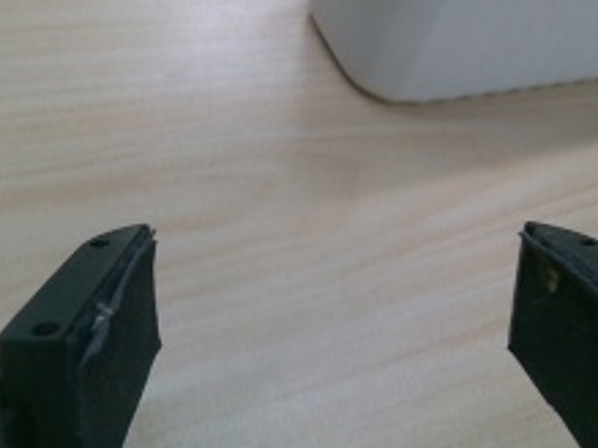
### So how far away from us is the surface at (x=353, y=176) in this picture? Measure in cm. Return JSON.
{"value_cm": 18.4}

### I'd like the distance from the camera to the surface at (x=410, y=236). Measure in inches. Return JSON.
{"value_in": 6.9}

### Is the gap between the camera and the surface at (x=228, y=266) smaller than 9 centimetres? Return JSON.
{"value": false}

